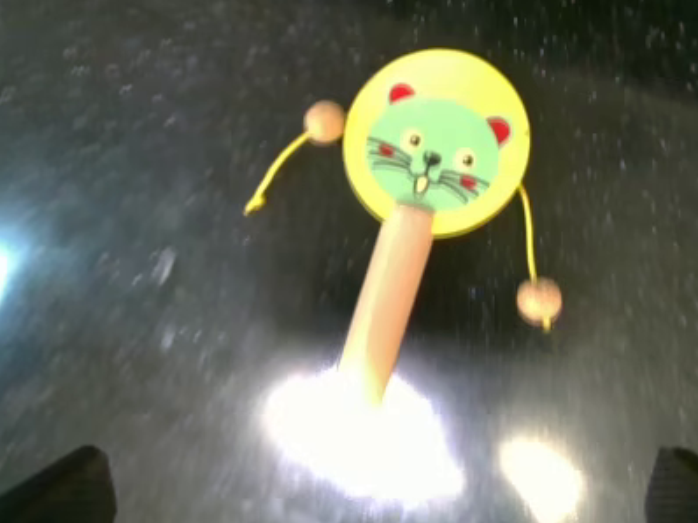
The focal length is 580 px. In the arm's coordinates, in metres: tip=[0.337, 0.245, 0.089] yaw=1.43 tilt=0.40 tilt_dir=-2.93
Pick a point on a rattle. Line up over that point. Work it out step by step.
Rattle: pixel (435, 150)
Going straight down, the gripper lands at: (375, 376)
Gap right in the image ≈ 0.014 m
Gap up in the image ≈ 0.061 m
Image right, in the arm's axes = (cos(yaw), sin(yaw)) = (cos(1.43), sin(1.43)) = (0.140, 0.990)
Image up, in the arm's axes = (-sin(yaw), cos(yaw)) = (-0.990, 0.140)
Move = gap right × image right + gap up × image up = 0.014 × (0.140, 0.990) + 0.061 × (-0.990, 0.140) = (-0.058, 0.022) m
Target = tip + move = (0.337, 0.245) + (-0.058, 0.022) = (0.279, 0.267) m
Length of the move = √((-0.058)² + 0.022²) = 0.062 m
Lined up to begin with (within 0.02 m)? 0.062 ≥ 0.02, so no
